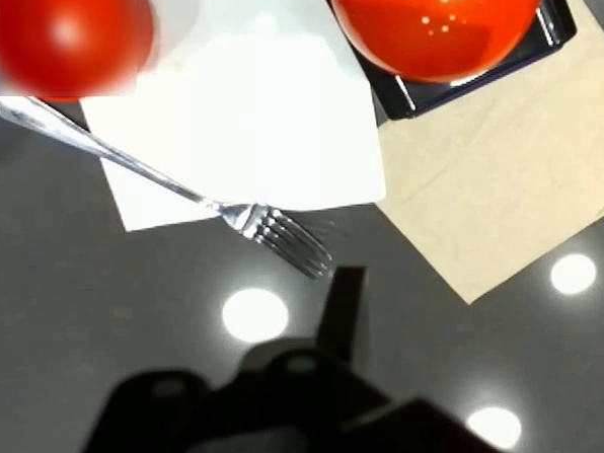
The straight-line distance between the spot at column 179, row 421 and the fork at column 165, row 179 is 36 centimeters.
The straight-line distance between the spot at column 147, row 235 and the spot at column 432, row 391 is 22 centimeters.
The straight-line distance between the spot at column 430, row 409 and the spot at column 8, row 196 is 43 centimeters.
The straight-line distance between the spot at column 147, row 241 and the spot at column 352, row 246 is 13 centimeters.
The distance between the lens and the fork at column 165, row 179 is 46 centimeters.
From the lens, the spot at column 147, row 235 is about 48 centimeters away.
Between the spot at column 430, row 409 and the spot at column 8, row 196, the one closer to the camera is the spot at column 430, row 409.
